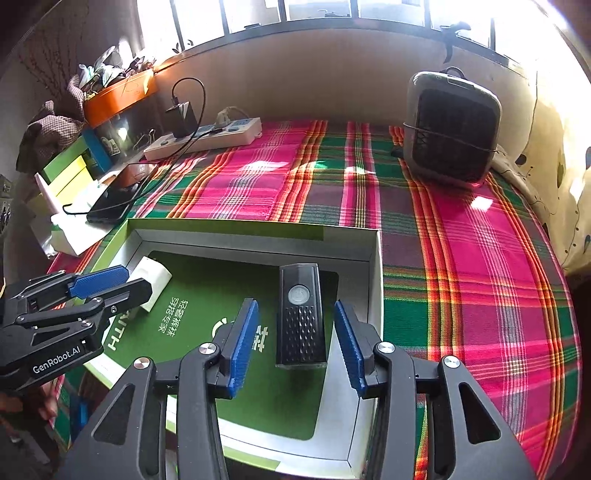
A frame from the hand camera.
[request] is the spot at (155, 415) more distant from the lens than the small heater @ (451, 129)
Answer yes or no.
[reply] No
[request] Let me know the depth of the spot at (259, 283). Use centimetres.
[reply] 16.7
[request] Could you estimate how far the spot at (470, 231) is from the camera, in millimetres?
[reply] 177
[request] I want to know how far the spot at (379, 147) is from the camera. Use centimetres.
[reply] 29.7
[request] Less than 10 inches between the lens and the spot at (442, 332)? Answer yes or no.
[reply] Yes
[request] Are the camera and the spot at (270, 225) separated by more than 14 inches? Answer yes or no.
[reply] No
